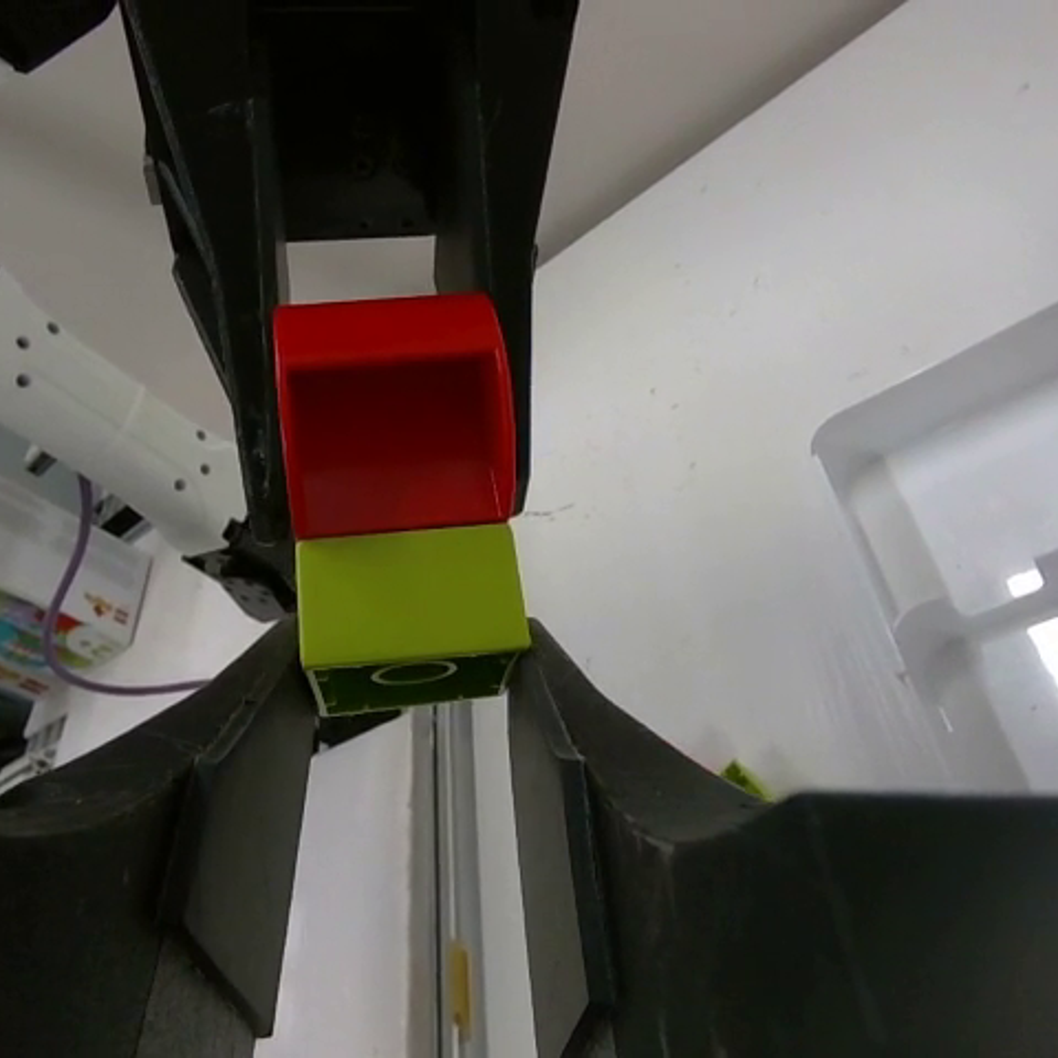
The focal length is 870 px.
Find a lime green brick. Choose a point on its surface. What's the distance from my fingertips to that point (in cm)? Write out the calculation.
Where the fingertips would meet: pixel (412, 634), depth: about 14.9 cm
Lime green brick: pixel (411, 616), depth: about 12.1 cm
Forward = object depth - fingertip depth = 12.1 - 14.9 = -2.8 cm
Right of the fingertips: about 0.1 cm
Down from the fingertips: about -0.6 cm
Straight-line distance = sqrt(forward^2 + right^2 + down^2) = sqrt((-2.8)^2 + 0.1^2 + (-0.6)^2) = 2.9 cm
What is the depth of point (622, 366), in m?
0.593
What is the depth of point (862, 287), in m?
0.484
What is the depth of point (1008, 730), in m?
0.323
